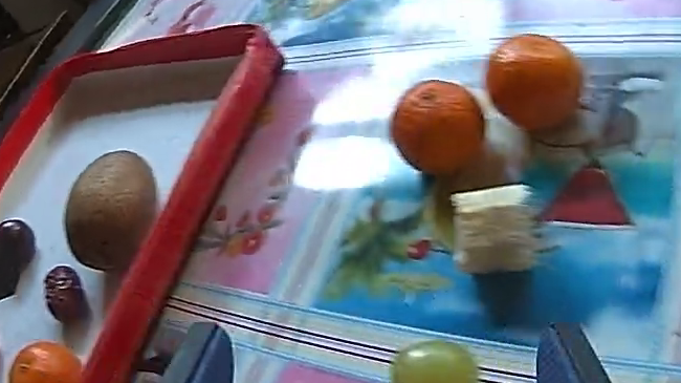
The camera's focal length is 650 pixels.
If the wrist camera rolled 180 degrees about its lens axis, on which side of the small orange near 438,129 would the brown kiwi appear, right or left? Right
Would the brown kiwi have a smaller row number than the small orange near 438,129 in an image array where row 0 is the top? No
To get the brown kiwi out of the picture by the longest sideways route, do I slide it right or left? Right
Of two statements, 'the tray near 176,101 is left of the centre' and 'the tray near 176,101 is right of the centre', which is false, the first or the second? The second
